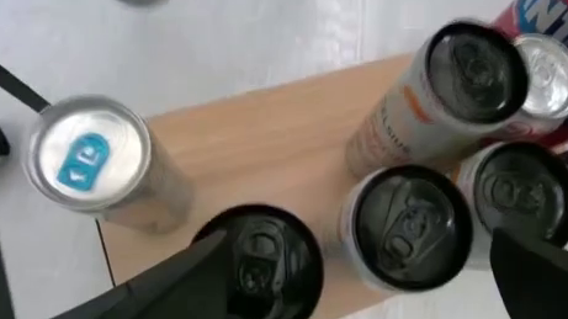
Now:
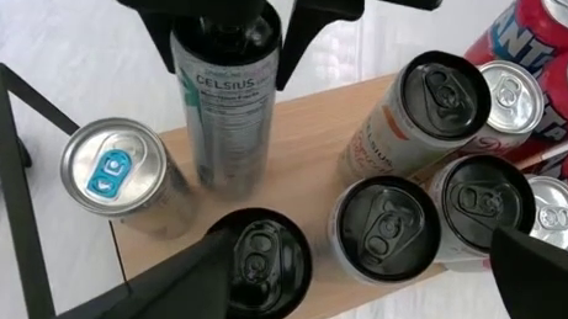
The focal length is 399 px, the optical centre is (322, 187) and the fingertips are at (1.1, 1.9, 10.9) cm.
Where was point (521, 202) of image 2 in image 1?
[563, 196]
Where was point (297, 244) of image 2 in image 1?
[305, 246]
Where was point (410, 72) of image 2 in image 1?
[436, 44]
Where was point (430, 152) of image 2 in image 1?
[458, 138]
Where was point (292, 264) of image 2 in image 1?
[300, 269]
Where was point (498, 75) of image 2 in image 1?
[531, 51]
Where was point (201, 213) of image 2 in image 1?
[195, 208]
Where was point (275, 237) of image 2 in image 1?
[279, 238]
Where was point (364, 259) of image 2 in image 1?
[383, 263]
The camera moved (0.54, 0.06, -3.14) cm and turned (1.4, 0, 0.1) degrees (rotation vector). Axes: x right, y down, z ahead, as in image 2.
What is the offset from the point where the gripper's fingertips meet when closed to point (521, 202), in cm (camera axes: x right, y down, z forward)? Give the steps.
In image 1: (563, 196)
Lens distortion: small
Without the rotation = (563, 196) rotated by (-1.4, 0, -0.1) degrees = (563, 205)
Disparity in x = 563 - 521 = 42 px
Pixels from centre = 563 - 322 = 241 px
Depth = (focal length * move right - pixels from centre * move ahead) / disparity = (399 * 0.54 - 241 * (-3.14)) / 42 = (215.46 - (-756.74)) / 42 = 972.2 / 42 = 23.1 cm
Right of the camera = (x - centre x) * depth / focal length = (521 - 322) * 23.1 / 399 = 11.5 cm
Down from the camera = (y - centre y) * depth / focal length = (202 - 187) * 23.1 / 399 = 0.9 cm
From the fingertips = (right, down, depth) - fingertips = (11.5, 0.9, 23.1) - (1.1, 1.9, 10.9) = (10.4, -1.0, 12.2) cm
Between the fingers? no
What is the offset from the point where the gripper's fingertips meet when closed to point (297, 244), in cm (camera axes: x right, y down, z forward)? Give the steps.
In image 1: (305, 246)
Lens distortion: small
Without the rotation = (305, 246) rotated by (-1.4, 0, -0.1) degrees = (305, 256)
Disparity in y = 256 - 244 = 12 px
Pixels from centre = 256 - 187 = 69 px
Depth = (focal length * move down - pixels from centre * move ahead) / disparity = (399 * 0.06 - 69 * (-3.14)) / 12 = (23.94 - (-216.66)) / 12 = 240.6 / 12 = 20.1 cm
Right of the camera = (x - centre x) * depth / focal length = (297 - 322) * 20.1 / 399 = -1.3 cm
Down from the camera = (y - centre y) * depth / focal length = (244 - 187) * 20.1 / 399 = 2.9 cm
From the fingertips = (right, down, depth) - fingertips = (-1.3, 2.9, 20.1) - (1.1, 1.9, 10.9) = (-2.4, 1.0, 9.2) cm
Between the fingers? no
